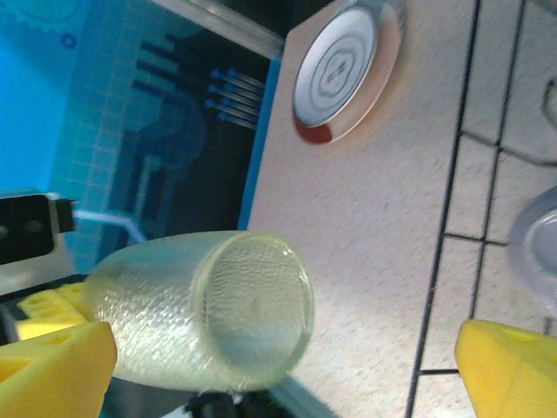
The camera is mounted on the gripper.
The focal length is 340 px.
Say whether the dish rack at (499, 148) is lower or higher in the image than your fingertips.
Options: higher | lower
higher
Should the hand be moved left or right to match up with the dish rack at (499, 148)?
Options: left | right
right
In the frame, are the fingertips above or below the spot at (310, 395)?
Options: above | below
above
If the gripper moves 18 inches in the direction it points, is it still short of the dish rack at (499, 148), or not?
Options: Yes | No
No
